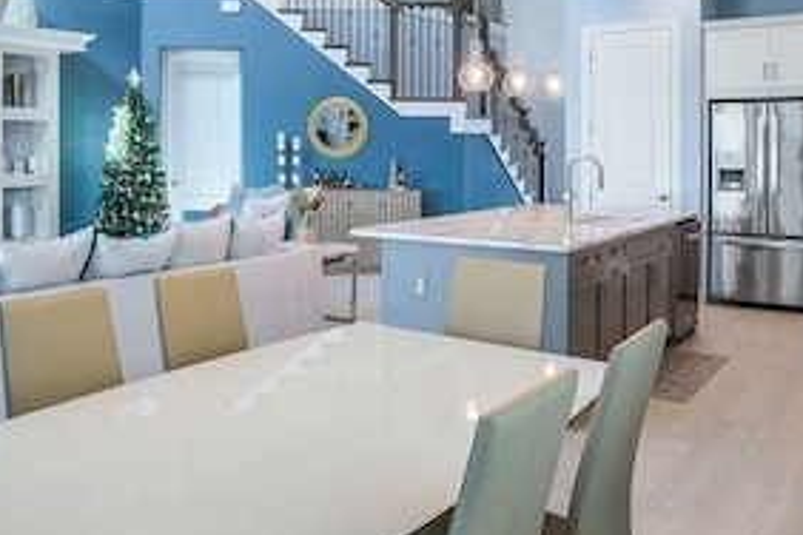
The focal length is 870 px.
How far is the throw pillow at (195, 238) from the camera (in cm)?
493.4
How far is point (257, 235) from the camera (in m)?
5.328
